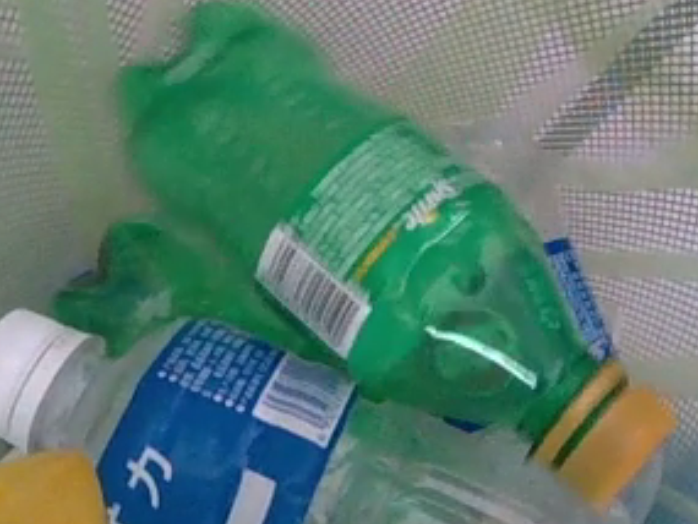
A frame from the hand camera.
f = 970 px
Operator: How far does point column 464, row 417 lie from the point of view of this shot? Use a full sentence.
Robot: Along the camera's viewing axis, point column 464, row 417 is 8.8 inches out.
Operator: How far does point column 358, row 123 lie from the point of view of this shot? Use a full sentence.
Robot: Along the camera's viewing axis, point column 358, row 123 is 9.3 inches out.
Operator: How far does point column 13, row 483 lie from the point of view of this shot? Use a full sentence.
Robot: Along the camera's viewing axis, point column 13, row 483 is 3.4 inches out.
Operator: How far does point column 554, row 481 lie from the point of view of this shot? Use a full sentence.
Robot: Along the camera's viewing axis, point column 554, row 481 is 8.7 inches out.
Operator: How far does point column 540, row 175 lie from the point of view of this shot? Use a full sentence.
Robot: Along the camera's viewing axis, point column 540, row 175 is 13.0 inches out.
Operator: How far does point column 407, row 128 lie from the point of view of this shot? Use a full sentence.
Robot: Along the camera's viewing axis, point column 407, row 128 is 9.2 inches out.
